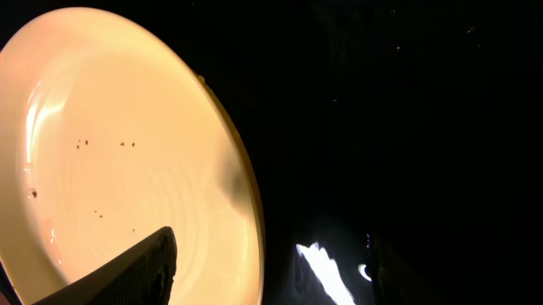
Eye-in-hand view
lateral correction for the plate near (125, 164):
left
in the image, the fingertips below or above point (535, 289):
above
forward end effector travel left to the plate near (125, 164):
4.3 centimetres
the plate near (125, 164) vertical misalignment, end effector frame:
1.1 centimetres up
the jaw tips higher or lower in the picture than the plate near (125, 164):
lower
